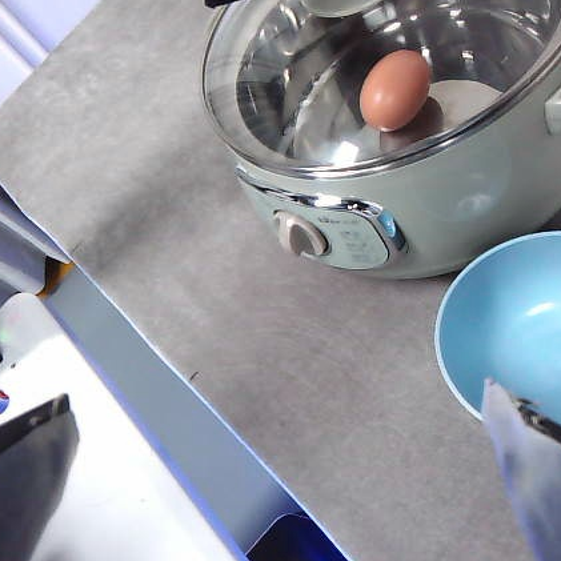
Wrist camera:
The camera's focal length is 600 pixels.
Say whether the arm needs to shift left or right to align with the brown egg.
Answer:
Right.
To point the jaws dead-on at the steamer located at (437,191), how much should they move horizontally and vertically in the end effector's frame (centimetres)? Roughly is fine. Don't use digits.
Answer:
Right: eight centimetres, then up: one centimetre.
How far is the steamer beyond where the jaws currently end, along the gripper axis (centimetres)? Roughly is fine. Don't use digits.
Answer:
Twenty centimetres.
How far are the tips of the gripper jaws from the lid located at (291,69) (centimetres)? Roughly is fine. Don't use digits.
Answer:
Thirty-seven centimetres.
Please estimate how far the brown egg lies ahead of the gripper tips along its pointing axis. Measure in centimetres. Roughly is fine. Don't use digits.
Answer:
Thirty centimetres.
